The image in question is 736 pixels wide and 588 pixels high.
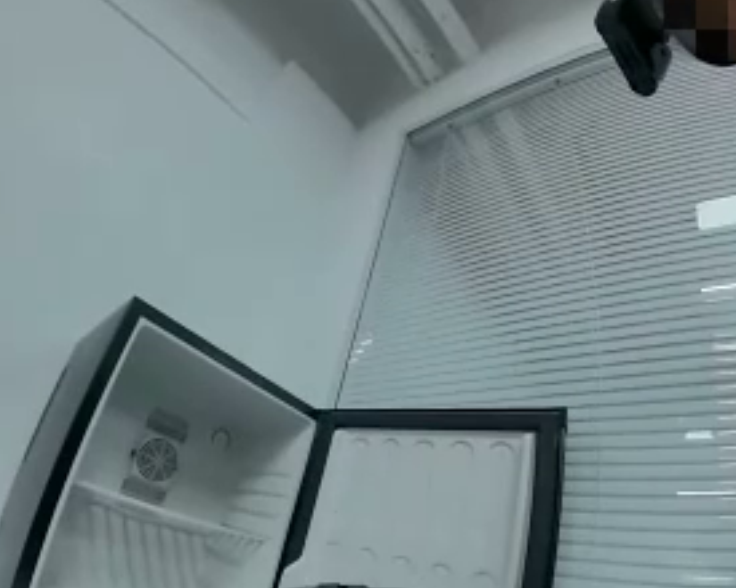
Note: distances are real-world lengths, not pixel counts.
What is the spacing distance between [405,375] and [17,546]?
0.725 meters

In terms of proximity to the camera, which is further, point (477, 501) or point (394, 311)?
point (394, 311)

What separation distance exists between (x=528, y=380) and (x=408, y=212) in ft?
2.207

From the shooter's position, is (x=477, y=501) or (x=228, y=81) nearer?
(x=477, y=501)

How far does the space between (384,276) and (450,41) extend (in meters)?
1.095

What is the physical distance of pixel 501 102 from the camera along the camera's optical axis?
1.300m

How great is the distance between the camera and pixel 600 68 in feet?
3.700

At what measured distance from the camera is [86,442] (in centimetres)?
41.3

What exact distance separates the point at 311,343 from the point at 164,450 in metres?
0.476

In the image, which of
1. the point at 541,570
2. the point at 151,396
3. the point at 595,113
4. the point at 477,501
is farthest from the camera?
the point at 595,113

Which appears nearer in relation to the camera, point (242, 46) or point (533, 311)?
point (533, 311)

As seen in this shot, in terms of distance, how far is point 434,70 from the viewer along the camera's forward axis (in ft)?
5.362

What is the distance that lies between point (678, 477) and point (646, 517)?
71 millimetres

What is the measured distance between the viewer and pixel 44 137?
78.3cm

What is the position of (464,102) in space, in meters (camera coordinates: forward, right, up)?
(1.370, 0.328, 0.660)

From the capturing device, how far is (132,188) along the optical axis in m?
0.929

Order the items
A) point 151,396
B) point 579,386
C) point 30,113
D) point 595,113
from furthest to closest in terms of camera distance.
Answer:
point 595,113, point 30,113, point 151,396, point 579,386

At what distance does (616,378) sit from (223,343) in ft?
2.862

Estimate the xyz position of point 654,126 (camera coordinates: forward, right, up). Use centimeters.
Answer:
(86.4, 66.8, 42.0)

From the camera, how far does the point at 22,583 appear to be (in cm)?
28.9

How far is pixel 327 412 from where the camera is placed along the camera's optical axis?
725 mm

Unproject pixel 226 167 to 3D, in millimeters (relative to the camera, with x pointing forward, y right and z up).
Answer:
(1182, -414, 392)

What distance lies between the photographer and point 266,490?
683 millimetres
